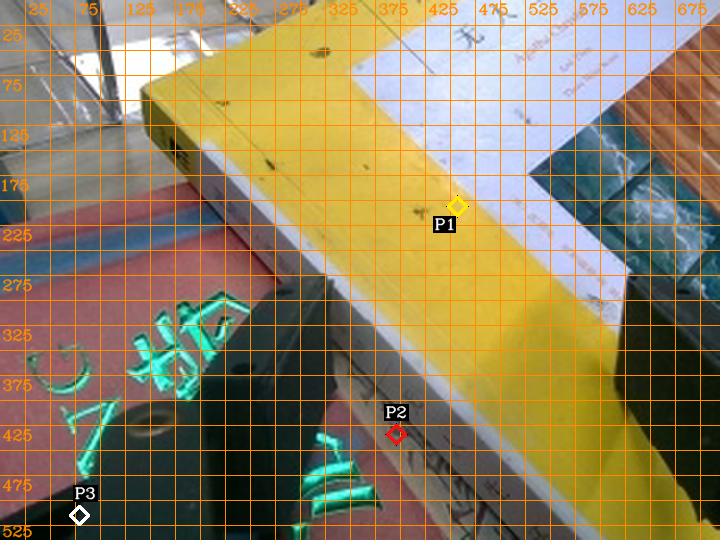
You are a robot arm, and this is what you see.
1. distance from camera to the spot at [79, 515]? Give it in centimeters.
5.2 centimeters
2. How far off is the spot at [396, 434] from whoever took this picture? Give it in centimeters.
10.4 centimeters
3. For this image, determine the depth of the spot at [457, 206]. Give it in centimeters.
11.6 centimeters
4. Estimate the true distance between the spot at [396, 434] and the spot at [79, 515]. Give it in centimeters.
6.2 centimeters
